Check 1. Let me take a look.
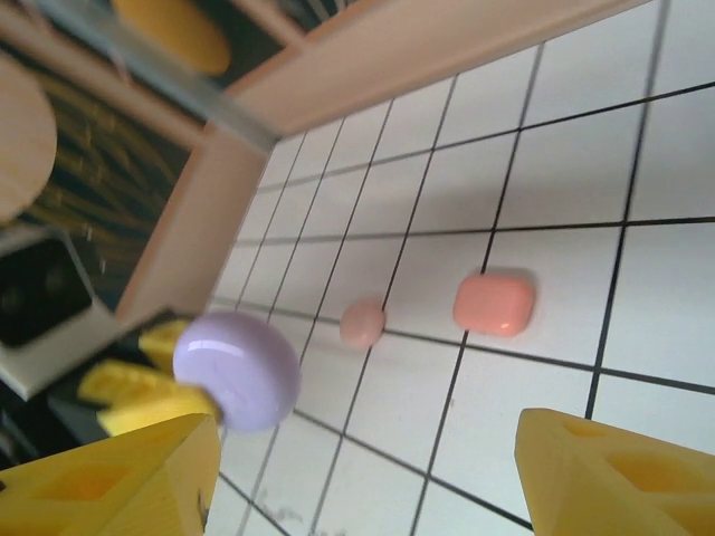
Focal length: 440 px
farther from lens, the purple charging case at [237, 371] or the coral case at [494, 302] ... the coral case
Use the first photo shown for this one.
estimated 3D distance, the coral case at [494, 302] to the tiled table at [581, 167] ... 12.5 cm
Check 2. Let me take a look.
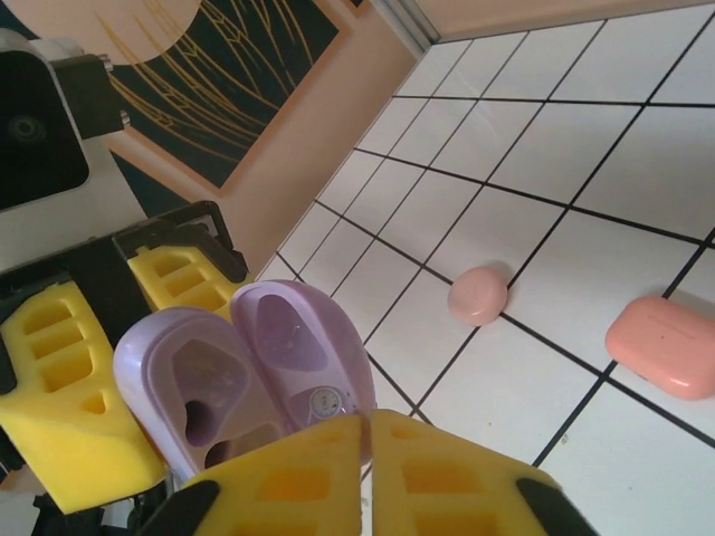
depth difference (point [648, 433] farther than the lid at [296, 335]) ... 14.3 cm
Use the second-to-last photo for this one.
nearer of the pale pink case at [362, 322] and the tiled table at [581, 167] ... the tiled table
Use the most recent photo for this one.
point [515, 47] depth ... 51.3 cm
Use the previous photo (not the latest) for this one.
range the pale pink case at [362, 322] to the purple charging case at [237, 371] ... 26.4 cm
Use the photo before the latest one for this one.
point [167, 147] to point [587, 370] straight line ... 71.6 cm
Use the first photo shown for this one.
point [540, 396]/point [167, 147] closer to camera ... point [540, 396]
